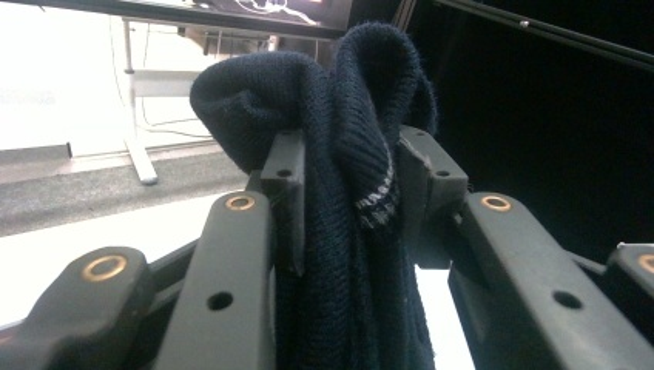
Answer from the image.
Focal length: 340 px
distance camera the knit at (347,99)
Give it in cm. Return JSON.
Answer: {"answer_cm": 8.7}
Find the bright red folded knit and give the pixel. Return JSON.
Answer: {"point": null}
